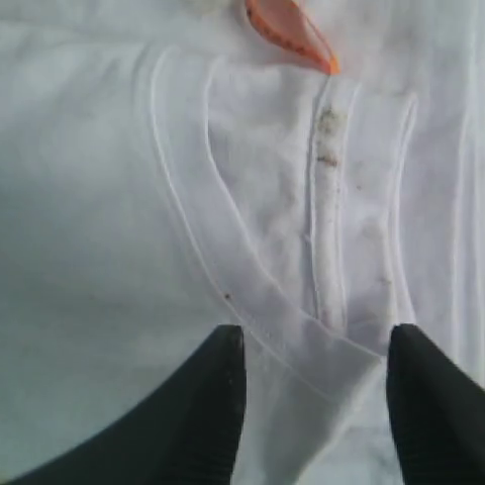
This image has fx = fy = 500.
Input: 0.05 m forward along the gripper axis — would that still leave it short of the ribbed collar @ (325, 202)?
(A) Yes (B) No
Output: (A) Yes
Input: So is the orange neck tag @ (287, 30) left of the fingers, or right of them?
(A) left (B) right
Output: (A) left
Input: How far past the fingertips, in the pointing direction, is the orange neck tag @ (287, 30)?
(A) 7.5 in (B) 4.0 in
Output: (B) 4.0 in
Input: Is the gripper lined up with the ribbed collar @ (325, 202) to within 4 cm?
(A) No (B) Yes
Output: (B) Yes
